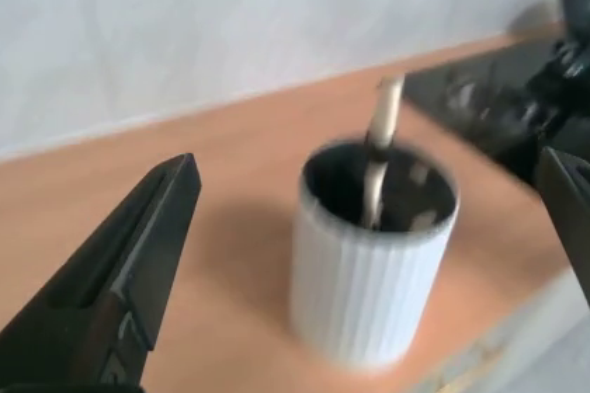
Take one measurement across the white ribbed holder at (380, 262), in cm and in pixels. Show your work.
Actual span ≈ 13.4 cm
Edge pixels: (293, 250), (437, 270)
Span in pixels = √((437 − 293)² + (270 − 250)²) = 145 px
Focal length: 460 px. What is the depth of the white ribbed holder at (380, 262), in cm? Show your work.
Distance from the camera = focal length × actual span ÷ span in pixels = 460 × 13.4 ÷ 145 = 42.5 cm
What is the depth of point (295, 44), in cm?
91.2
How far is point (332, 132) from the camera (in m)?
0.834
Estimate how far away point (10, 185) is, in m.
0.631
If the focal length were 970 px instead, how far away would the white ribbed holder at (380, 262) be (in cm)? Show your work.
Distance from the camera = focal length × actual span ÷ span in pixels = 970 × 13.4 ÷ 145 = 89.6 cm
